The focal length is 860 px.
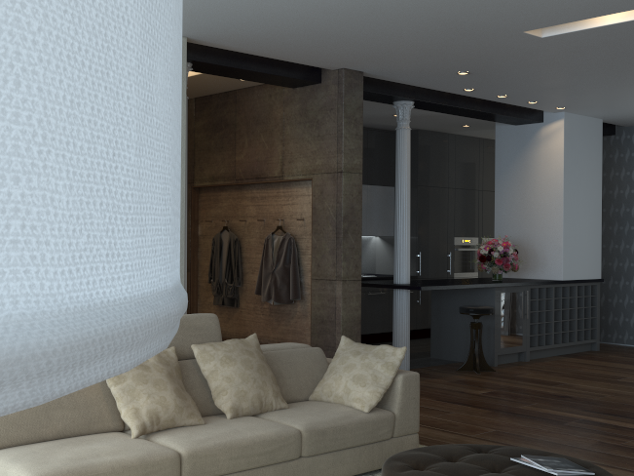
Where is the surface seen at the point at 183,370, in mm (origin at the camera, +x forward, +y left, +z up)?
(4892, 762, -753)

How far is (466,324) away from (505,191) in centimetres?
214

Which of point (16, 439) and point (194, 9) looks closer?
point (16, 439)

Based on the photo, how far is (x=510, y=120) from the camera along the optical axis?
10788 mm

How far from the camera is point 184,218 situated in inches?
268

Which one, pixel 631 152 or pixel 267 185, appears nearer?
pixel 267 185

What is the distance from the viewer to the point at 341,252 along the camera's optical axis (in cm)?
805

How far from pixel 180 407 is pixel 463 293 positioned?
6.12 m

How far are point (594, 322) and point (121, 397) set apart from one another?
843cm

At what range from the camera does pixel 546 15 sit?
244 inches

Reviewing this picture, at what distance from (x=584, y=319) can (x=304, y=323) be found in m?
4.54

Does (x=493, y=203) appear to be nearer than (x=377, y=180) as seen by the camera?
No

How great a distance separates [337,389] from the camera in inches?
208

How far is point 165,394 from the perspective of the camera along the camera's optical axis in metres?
4.50

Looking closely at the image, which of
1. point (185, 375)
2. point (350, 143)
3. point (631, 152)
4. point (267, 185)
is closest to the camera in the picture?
point (185, 375)

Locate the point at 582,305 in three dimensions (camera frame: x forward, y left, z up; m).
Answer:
(11.21, -3.37, -0.86)

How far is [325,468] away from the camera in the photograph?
481 centimetres

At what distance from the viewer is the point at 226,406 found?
4.80 meters

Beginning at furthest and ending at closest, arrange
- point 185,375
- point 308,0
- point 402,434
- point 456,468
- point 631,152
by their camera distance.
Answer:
point 631,152 → point 308,0 → point 402,434 → point 185,375 → point 456,468

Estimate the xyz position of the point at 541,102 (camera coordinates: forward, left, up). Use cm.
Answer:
(1008, -257, 155)

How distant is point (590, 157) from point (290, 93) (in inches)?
181

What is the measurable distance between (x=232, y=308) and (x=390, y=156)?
13.9 feet

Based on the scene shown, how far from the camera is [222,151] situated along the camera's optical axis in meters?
9.36
